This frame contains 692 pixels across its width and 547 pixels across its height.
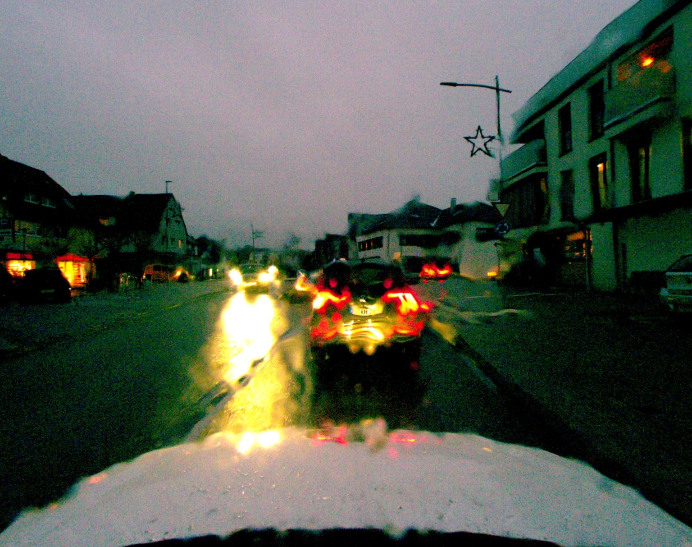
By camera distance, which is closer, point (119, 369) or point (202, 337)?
point (119, 369)

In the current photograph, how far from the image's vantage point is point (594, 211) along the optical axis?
1943cm

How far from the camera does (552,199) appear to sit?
75.3ft

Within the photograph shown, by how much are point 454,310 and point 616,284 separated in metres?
9.34

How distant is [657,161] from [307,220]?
13363 millimetres

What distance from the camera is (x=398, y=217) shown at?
65.8 m

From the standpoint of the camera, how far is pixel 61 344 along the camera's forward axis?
27.1 ft

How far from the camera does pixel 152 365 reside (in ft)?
22.3

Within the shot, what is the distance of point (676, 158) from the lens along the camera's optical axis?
14657 millimetres

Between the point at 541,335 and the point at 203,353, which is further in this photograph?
the point at 541,335

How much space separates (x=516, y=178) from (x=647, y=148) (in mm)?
9609

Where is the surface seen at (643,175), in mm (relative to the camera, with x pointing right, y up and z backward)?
(11247, 3681, -16788)

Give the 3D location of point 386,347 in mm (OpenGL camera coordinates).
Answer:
(601, -1087, -6564)

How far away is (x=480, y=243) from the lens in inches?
2245

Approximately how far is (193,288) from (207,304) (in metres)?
11.4

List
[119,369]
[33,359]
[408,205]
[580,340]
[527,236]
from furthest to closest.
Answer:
[408,205] > [527,236] > [580,340] > [33,359] > [119,369]

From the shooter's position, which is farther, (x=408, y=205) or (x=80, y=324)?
(x=408, y=205)

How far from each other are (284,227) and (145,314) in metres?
7.79

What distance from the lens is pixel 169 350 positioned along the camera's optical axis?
7858 mm

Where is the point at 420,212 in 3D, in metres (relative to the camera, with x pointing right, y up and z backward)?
(11.56, 9.42, -68.21)

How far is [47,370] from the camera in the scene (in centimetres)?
632

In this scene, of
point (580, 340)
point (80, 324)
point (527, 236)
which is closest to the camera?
point (580, 340)

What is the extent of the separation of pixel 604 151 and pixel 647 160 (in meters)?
2.42
